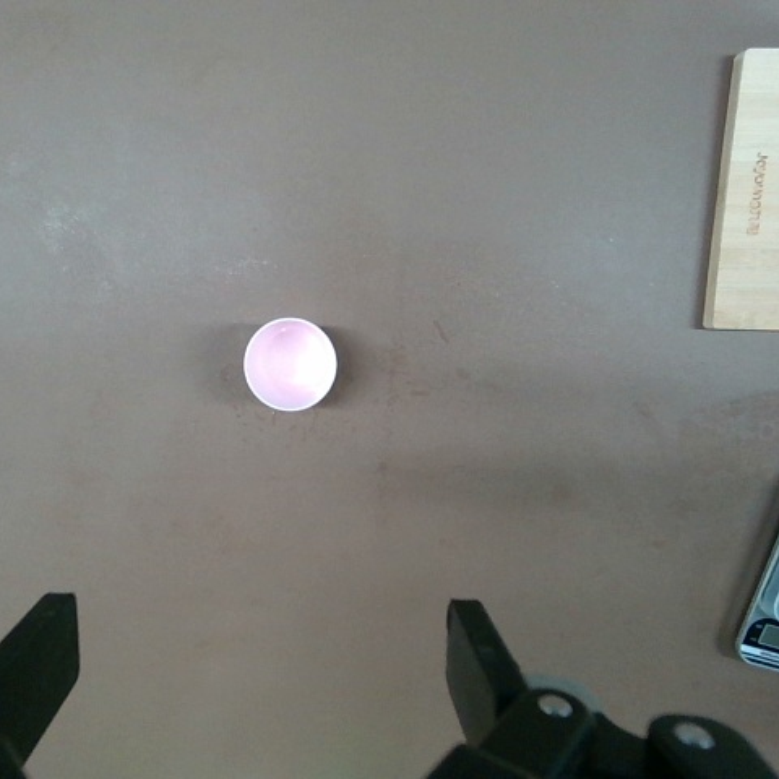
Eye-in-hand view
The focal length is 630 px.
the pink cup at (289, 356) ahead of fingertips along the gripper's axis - 44 cm.
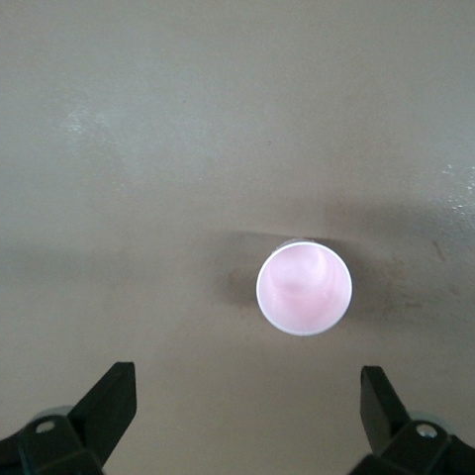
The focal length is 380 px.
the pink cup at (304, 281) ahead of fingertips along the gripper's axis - 22 cm.
